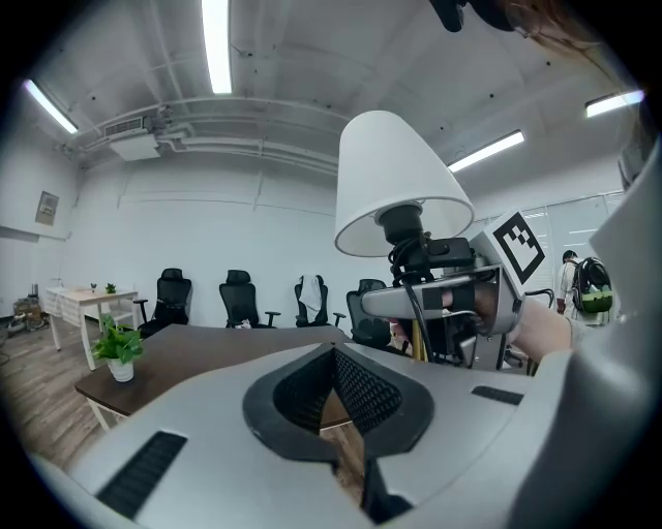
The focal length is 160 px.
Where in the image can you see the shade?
(398, 182)

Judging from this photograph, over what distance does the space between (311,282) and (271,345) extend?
1.459m

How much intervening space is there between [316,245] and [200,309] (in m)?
1.938

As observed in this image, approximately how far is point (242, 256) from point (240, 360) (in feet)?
5.735

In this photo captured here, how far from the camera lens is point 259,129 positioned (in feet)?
5.814

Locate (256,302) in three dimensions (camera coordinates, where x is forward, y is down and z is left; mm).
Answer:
(2001, 495, 1033)

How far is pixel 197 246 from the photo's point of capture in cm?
180.1

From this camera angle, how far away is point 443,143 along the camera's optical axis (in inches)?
76.51

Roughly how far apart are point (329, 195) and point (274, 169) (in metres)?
1.006

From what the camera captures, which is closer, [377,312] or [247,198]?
[377,312]

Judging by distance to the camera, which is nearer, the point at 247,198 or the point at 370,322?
the point at 370,322

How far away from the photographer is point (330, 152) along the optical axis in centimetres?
222.3

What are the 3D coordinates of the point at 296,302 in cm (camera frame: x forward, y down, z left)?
(222.2, 52.6, 51.0)

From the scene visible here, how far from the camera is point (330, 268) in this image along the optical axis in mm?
2425

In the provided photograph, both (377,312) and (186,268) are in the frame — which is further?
(186,268)

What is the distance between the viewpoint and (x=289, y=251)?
2.240 m

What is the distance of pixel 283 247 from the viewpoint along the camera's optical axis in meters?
2.218

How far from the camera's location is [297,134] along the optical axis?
191.8 cm
